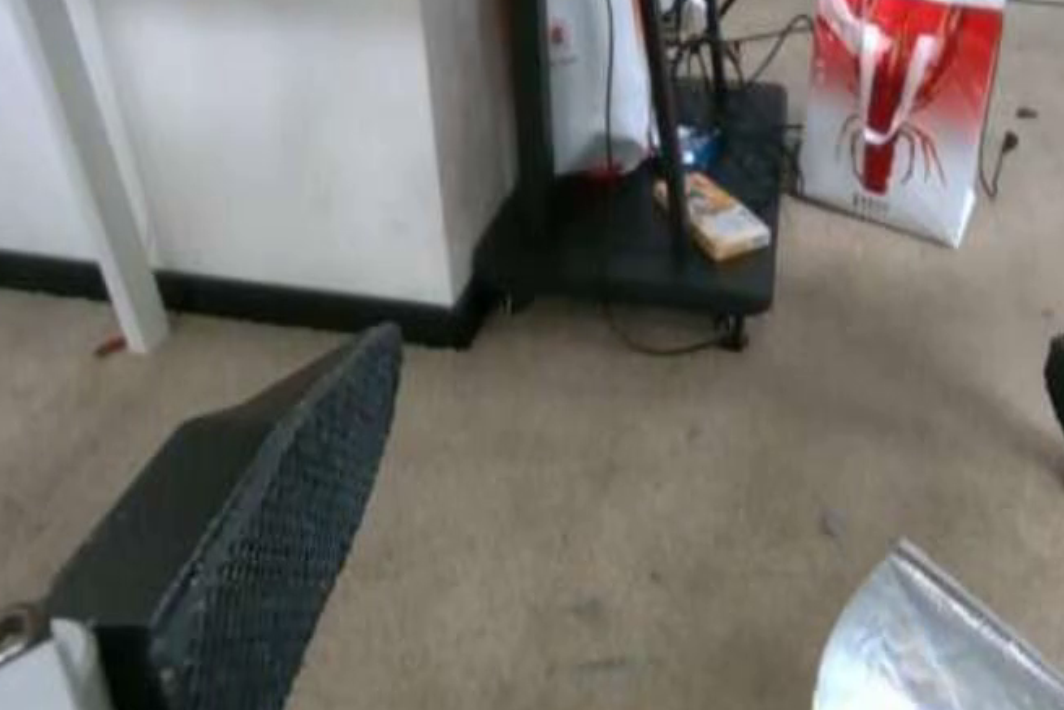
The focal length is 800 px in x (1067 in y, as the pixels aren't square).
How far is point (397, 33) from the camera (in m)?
0.909
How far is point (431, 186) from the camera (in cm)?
97.9
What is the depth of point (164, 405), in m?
0.980
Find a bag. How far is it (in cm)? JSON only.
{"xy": [903, 34], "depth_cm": 120.7}
